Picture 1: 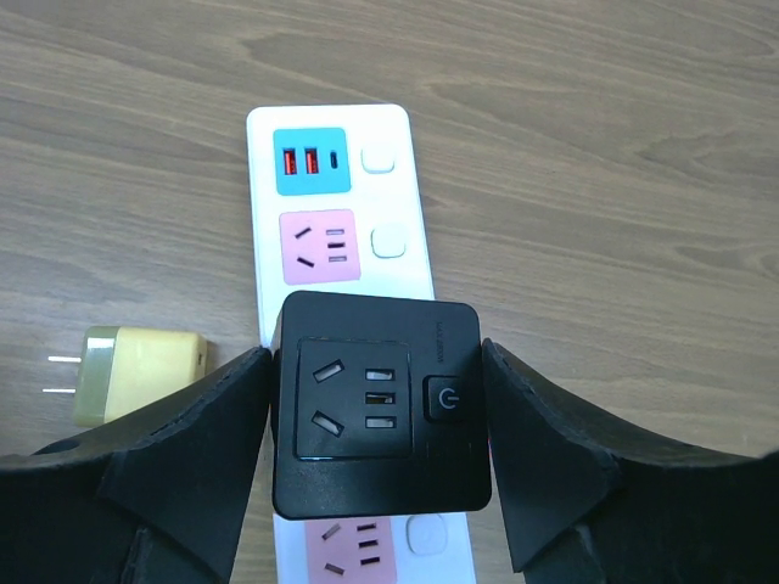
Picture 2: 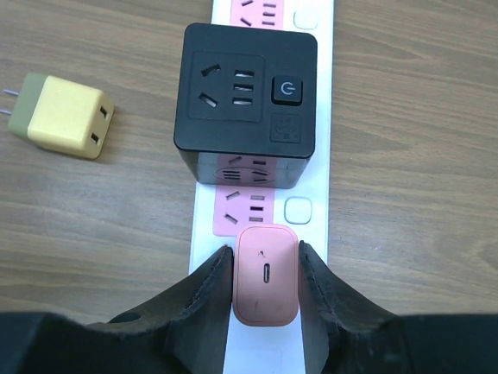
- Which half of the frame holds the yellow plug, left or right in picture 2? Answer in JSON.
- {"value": "left"}
